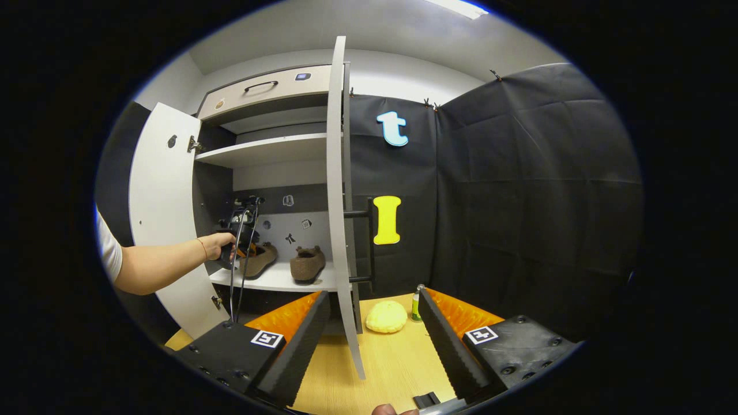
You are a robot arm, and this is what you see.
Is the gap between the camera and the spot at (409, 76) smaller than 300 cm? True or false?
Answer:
True.
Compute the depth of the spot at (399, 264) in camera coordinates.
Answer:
Its depth is about 117 cm.
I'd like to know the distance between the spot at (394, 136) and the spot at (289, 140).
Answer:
roughly 85 cm
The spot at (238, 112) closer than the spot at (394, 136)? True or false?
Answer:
True.
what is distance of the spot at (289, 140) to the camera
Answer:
It's roughly 44 cm from the lens.
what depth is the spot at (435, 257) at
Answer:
Somewhere near 120 cm.
